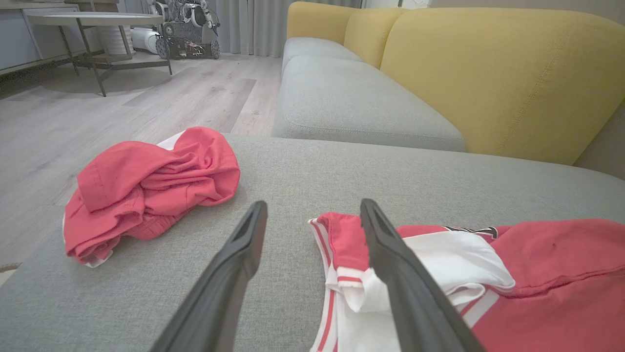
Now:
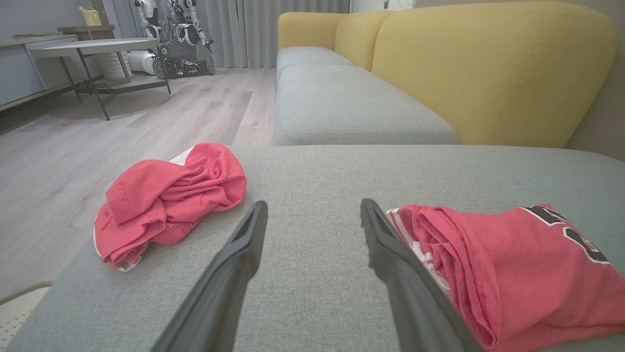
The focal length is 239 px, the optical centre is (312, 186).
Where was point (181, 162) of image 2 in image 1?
[170, 147]
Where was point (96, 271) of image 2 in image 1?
[61, 263]
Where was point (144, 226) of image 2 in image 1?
[117, 217]
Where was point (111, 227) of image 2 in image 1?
[81, 214]
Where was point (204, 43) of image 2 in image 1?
[210, 25]
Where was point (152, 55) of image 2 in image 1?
[156, 34]
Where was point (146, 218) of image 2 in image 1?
[120, 208]
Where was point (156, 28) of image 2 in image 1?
[162, 6]
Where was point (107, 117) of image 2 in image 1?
[104, 93]
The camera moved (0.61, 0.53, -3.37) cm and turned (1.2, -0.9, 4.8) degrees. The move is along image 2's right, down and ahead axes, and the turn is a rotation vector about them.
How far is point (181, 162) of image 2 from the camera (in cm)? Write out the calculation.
Same point in image 1: (170, 147)
Lens distortion: small
With the camera's turn undone = (170, 147) rotated by (-1.2, 0.9, -4.8) degrees = (173, 164)
Disparity in x = 173 - 181 = -8 px, too small to triangulate
Estimated depth ~ 36.8 cm
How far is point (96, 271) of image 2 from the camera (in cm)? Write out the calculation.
Same point in image 1: (61, 263)
Lens distortion: too large to triangulate
Estimated depth ~ 25.2 cm
